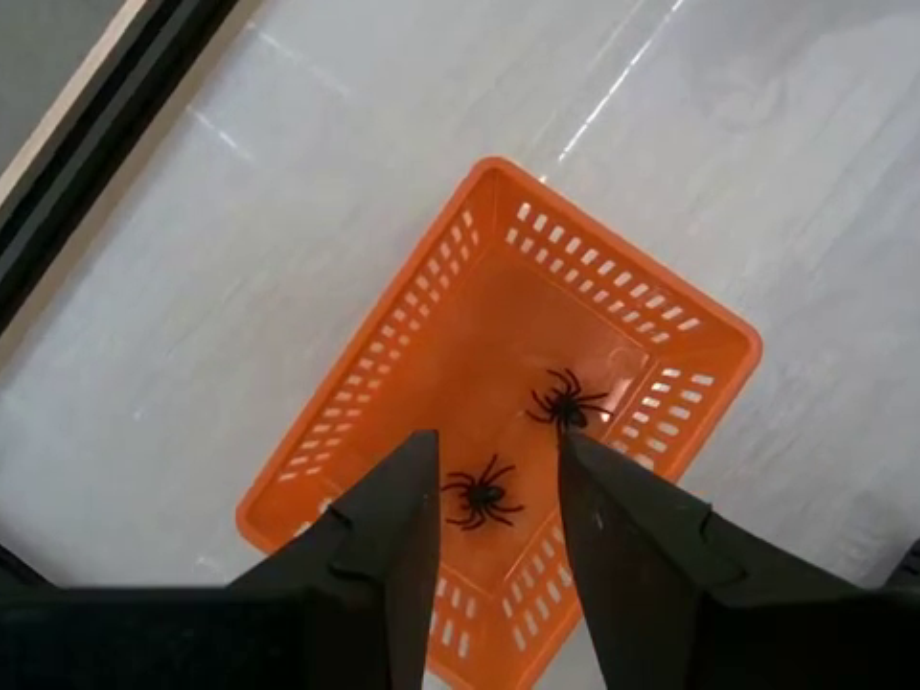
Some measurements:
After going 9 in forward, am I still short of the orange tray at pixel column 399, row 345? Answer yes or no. no
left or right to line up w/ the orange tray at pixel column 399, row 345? left
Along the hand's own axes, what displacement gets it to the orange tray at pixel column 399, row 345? 1.1 in left, then 1.0 in down, then 5.2 in forward
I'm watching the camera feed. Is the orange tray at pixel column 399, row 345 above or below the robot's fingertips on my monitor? above
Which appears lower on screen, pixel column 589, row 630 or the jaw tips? pixel column 589, row 630
